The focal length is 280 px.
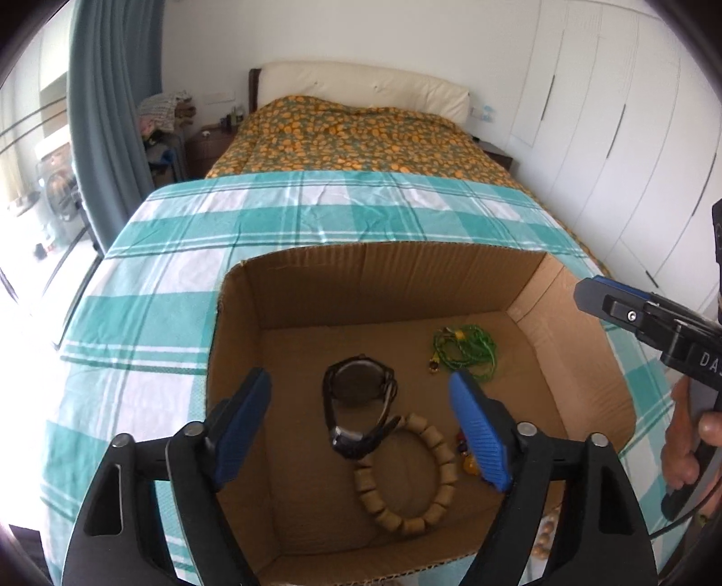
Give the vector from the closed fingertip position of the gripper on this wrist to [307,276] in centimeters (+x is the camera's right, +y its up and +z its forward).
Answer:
(-3.7, 5.1, 7.0)

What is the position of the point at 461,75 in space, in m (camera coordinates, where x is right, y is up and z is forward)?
(0.877, 1.909, 1.683)

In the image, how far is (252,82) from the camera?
1482 millimetres

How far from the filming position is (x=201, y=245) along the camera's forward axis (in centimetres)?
32.3

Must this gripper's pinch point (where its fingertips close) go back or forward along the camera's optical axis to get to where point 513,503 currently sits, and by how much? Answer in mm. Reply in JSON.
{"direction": "back", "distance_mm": 88}

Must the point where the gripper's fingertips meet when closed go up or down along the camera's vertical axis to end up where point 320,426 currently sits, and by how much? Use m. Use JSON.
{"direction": "down", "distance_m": 0.062}

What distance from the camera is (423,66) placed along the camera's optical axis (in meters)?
1.619

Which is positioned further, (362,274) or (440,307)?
(440,307)

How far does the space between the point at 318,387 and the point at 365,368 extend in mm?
46

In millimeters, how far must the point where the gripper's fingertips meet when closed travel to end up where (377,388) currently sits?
77

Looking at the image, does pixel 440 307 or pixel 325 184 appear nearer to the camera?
pixel 440 307

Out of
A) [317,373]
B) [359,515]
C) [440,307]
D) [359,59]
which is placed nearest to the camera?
[359,515]

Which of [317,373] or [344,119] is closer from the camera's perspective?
[317,373]

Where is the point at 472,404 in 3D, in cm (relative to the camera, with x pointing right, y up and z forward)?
(4.0, -3.7, 8.8)

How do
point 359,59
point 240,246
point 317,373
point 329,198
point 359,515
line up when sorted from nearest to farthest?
point 359,515
point 317,373
point 240,246
point 329,198
point 359,59

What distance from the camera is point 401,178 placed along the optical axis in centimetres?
51.9

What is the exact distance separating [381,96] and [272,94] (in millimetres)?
799

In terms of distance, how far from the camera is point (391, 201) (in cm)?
43.8

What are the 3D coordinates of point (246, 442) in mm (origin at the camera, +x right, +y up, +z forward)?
(-38, -49, 80)

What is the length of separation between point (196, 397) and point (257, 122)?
1.865 metres

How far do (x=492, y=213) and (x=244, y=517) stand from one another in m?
0.557

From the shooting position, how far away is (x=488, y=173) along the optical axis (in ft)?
4.744

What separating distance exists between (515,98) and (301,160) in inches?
88.74

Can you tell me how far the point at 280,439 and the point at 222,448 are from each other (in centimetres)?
13.6

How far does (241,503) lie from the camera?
0.345ft

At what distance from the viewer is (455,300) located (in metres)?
0.261

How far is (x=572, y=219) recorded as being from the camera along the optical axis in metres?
1.636
